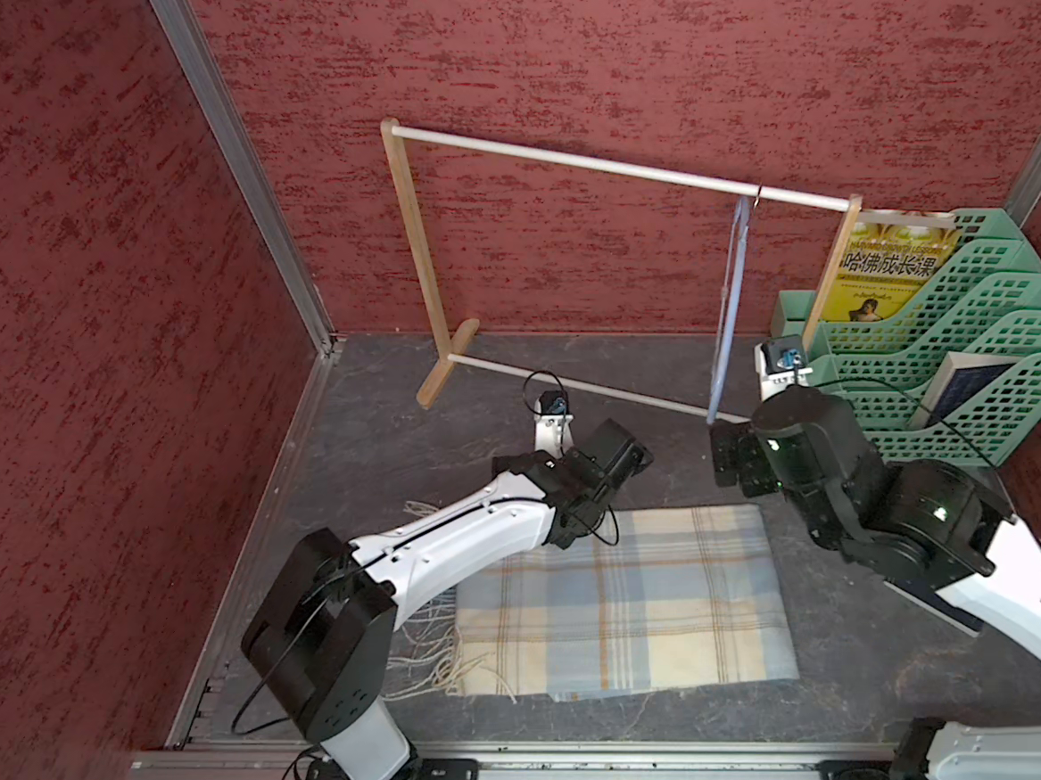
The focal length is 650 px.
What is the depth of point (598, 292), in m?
1.188
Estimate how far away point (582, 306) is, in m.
1.217
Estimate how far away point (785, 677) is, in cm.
83.7
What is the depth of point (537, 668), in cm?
83.0
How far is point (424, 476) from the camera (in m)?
1.035
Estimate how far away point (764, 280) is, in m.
1.173
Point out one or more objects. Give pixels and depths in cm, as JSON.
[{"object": "yellow book in organizer", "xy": [867, 287], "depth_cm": 111.3}]
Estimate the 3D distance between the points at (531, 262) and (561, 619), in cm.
60.2
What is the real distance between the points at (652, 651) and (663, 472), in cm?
28.9
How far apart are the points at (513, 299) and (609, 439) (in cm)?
60.5
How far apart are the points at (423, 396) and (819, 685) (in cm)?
76.4
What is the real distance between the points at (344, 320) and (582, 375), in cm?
47.9
